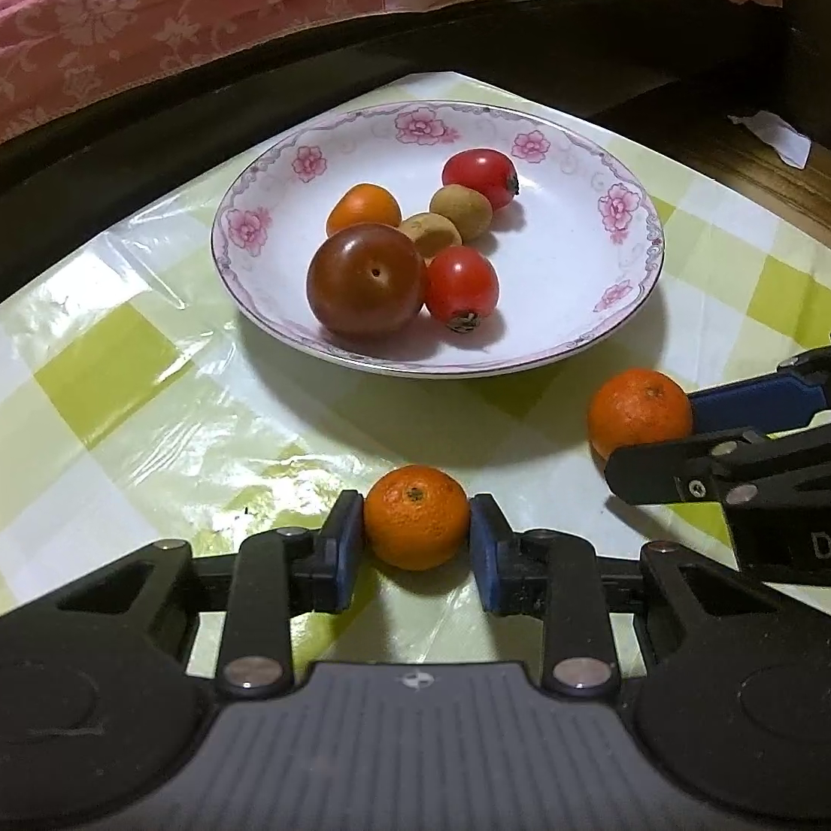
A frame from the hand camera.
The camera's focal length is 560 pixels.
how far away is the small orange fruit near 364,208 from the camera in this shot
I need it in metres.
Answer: The depth of the small orange fruit near 364,208 is 0.216 m.
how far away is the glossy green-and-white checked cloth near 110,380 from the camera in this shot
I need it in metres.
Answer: The depth of the glossy green-and-white checked cloth near 110,380 is 0.199 m.
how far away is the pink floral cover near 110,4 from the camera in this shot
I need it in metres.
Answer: The depth of the pink floral cover near 110,4 is 0.201 m.
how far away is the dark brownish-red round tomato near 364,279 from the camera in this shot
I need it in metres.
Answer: The depth of the dark brownish-red round tomato near 364,279 is 0.175 m.
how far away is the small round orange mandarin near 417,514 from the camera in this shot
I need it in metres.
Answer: The depth of the small round orange mandarin near 417,514 is 0.137 m.
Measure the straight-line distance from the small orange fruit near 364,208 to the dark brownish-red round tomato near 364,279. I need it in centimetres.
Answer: The distance separating the small orange fruit near 364,208 and the dark brownish-red round tomato near 364,279 is roughly 5.4 cm.
